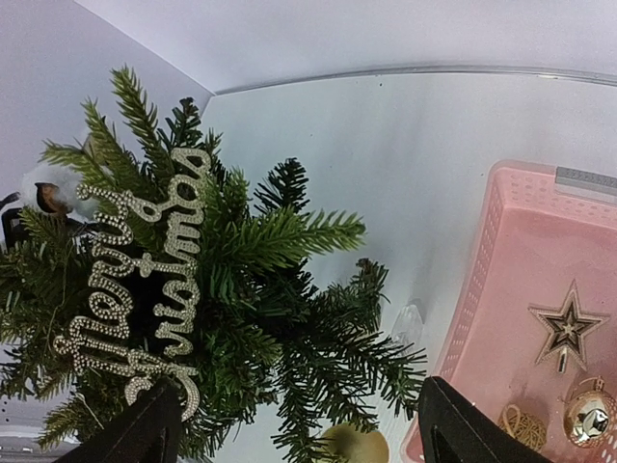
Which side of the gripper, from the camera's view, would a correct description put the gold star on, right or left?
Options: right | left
right
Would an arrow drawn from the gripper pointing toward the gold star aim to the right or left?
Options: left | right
right
